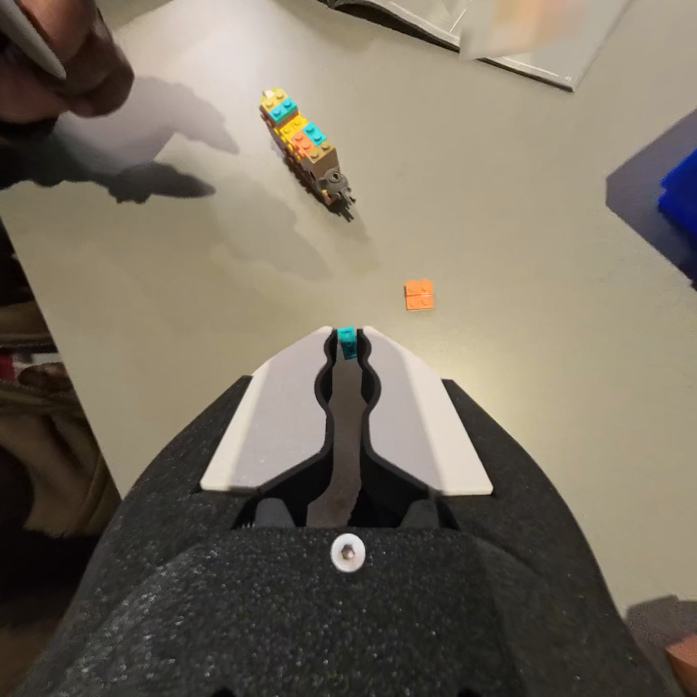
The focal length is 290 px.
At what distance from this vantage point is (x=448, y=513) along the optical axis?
0.061 m

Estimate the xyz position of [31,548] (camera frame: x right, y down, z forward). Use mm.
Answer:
(-216, 136, 200)

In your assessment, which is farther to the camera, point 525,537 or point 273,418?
point 273,418

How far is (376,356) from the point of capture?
107mm

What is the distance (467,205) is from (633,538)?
0.685 feet

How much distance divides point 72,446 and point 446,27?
16.28 inches

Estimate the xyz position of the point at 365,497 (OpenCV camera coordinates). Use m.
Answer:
(0.010, 0.088, 0.172)

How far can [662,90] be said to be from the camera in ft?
0.611

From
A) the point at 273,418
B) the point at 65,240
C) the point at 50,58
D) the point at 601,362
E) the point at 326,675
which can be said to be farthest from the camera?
the point at 65,240

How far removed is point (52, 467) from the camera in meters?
0.213

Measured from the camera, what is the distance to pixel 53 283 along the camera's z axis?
0.740 feet

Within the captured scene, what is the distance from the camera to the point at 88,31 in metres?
0.152

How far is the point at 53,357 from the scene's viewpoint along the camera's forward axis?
22.1 cm

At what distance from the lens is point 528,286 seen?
0.179 metres

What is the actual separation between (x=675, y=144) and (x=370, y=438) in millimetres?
267

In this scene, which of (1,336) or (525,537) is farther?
(1,336)

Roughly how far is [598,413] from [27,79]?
38.0cm
